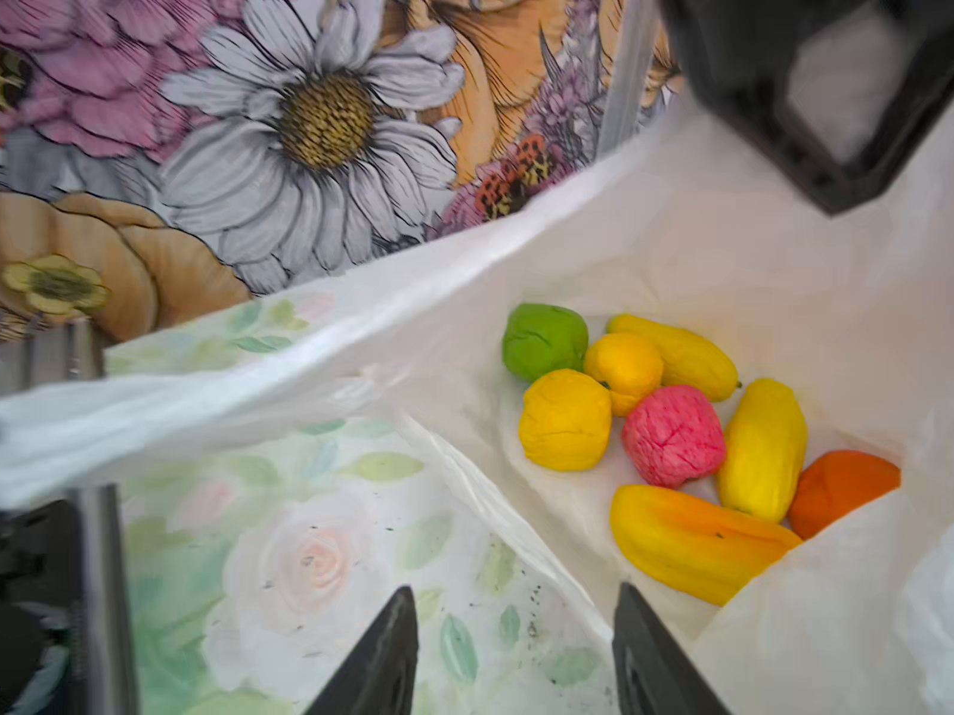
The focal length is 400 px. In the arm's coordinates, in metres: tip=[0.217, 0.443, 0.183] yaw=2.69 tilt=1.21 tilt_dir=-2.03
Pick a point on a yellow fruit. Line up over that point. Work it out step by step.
Yellow fruit: pixel (567, 420)
Going straight down, the gripper lands at: (499, 703)
Gap right in the picture: about 0.044 m
Gap up in the picture: about 0.141 m
Picture right, in the arm's axes = (cos(yaw), sin(yaw)) = (cos(2.69), sin(2.69)) = (-0.900, 0.436)
Picture up, in the arm's axes = (-sin(yaw), cos(yaw)) = (-0.436, -0.900)
Move = gap right * picture right + gap up * picture up = 0.044 * (-0.900, 0.436) + 0.141 * (-0.436, -0.900) = (-0.101, -0.108) m
Goal = tip + move = (0.217, 0.443) + (-0.101, -0.108) = (0.116, 0.335) m
Distance to move = sqrt((-0.101)^2 + (-0.108)^2) = 0.148 m
Lined up already (within 0.02 m)? 0.148 >= 0.02, so no
